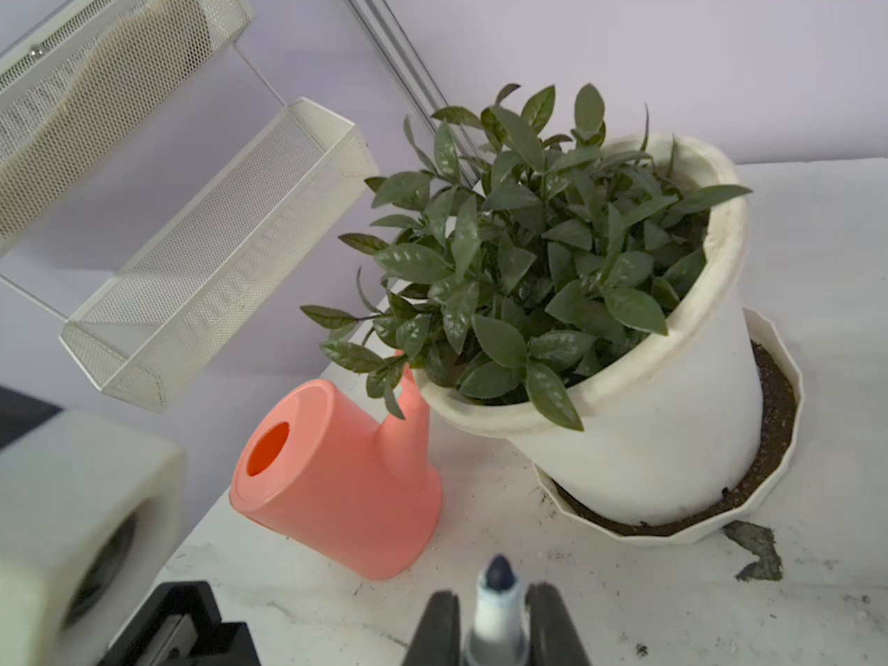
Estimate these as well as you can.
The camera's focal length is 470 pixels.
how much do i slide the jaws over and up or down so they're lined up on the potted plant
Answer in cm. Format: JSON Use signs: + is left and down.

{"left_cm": -2.6, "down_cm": -2.2}

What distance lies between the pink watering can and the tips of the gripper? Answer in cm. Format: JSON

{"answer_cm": 22.6}

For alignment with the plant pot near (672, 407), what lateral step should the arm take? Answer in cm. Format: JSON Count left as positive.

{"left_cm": -7.6}

